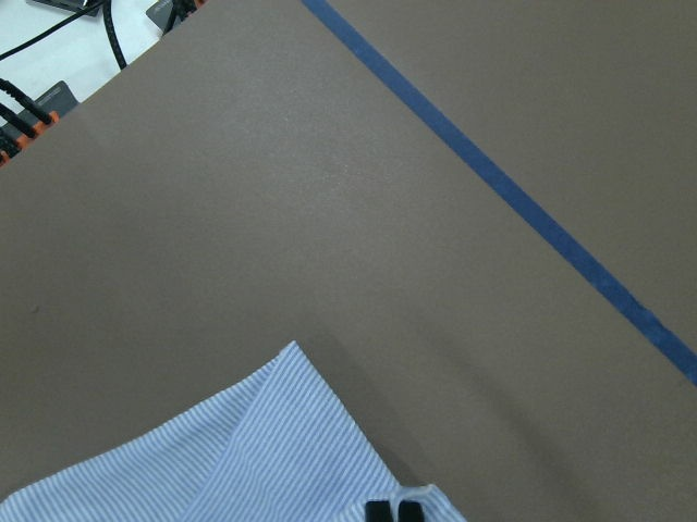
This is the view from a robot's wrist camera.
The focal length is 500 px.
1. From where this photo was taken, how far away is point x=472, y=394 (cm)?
22.5
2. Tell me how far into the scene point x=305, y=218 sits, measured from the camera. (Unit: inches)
10.0
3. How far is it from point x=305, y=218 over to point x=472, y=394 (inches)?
4.5
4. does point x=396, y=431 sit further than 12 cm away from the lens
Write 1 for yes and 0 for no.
1
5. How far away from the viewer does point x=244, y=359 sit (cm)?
23.8
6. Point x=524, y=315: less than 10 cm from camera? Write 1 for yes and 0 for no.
0
